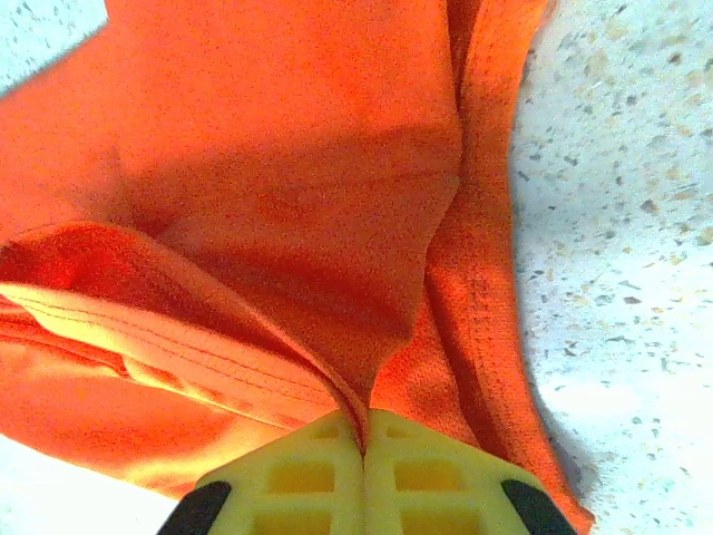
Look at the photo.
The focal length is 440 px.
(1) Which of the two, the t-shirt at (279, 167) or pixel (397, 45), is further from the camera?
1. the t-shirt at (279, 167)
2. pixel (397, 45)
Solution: 1.
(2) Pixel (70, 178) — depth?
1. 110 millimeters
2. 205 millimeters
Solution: 2.
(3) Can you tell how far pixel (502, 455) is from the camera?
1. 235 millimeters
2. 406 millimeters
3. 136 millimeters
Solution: 3.
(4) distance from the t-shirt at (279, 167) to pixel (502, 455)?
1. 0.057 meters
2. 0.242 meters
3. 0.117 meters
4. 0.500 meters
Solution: 3.
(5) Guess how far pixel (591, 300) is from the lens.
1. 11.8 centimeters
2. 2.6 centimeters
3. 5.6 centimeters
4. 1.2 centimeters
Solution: 1.
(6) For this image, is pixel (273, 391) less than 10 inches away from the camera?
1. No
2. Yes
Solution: 2.
